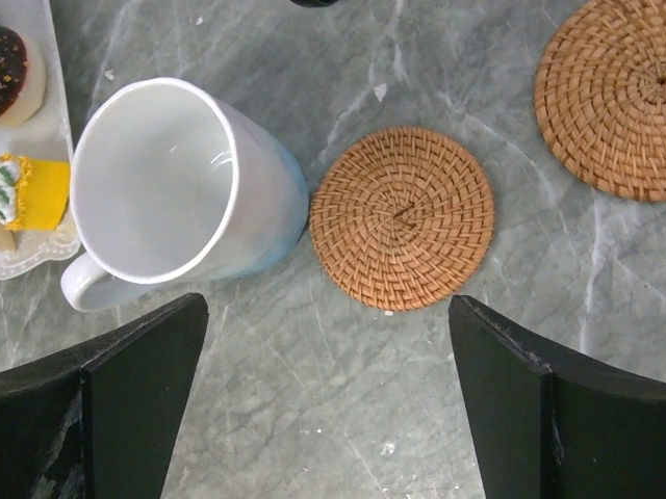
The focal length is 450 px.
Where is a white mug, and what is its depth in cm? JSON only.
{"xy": [190, 189], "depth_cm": 26.5}
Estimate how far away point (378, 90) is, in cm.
25.4
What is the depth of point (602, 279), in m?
0.216
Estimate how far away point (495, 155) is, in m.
0.233
